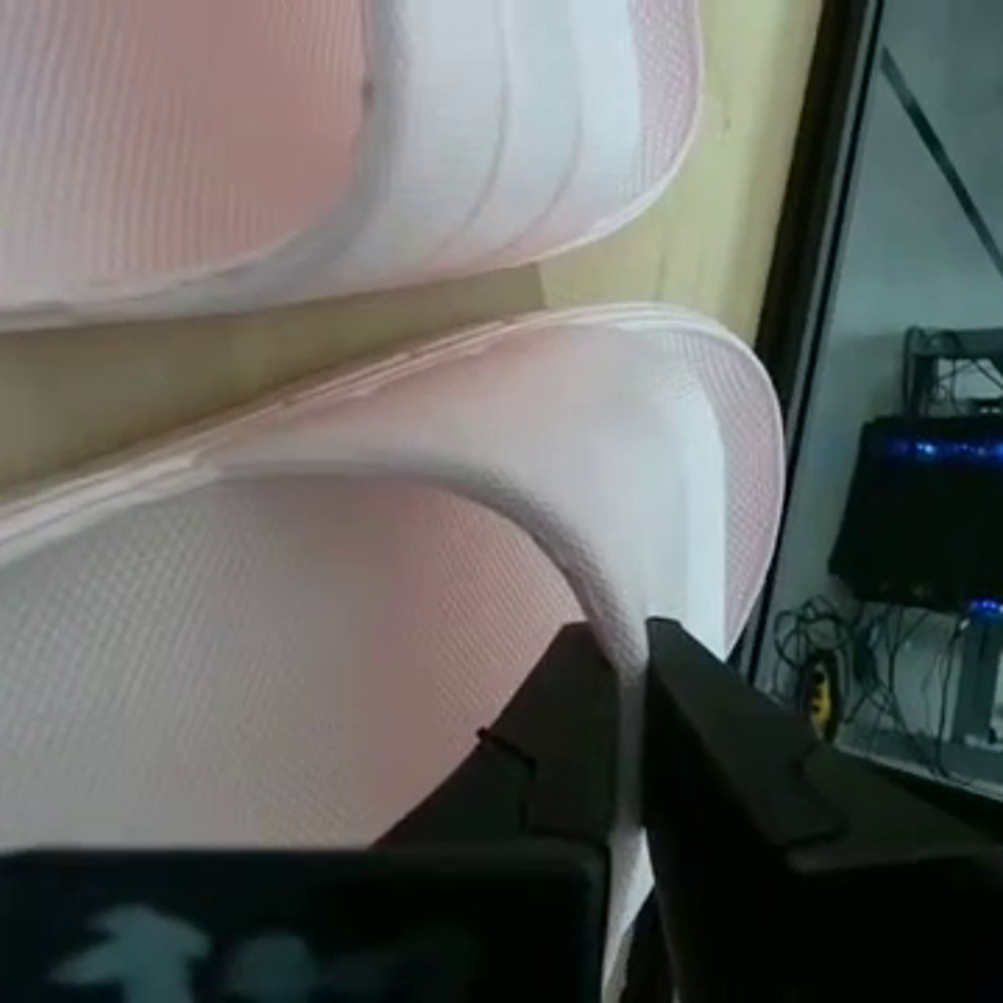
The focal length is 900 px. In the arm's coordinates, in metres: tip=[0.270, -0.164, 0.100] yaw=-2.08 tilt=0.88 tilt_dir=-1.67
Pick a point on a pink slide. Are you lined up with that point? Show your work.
Pink slide: at (196, 700)
Where the gripper would land, going straight down: (318, 606)
Gap right in the picture ≈ -0.022 m
Gap up in the picture ≈ -0.012 m
Picture right, in the arm's axes = (cos(yaw), sin(yaw)) = (cos(-2.08), sin(-2.08)) = (-0.487, -0.873)
Picture up, in the arm's axes = (-sin(yaw), cos(yaw)) = (0.873, -0.487)
Move = gap right × picture right + gap up × picture up = -0.022 × (-0.487, -0.873) + (-0.012) × (0.873, -0.487) = (0.000, 0.025) m
Goal = tip + move = (0.270, -0.164) + (0.000, 0.025) = (0.270, -0.139) m
Length of the move = √(0.000² + 0.025²) = 0.025 m
Lined up (within 0.02 m)? 0.025 ≥ 0.02, so no
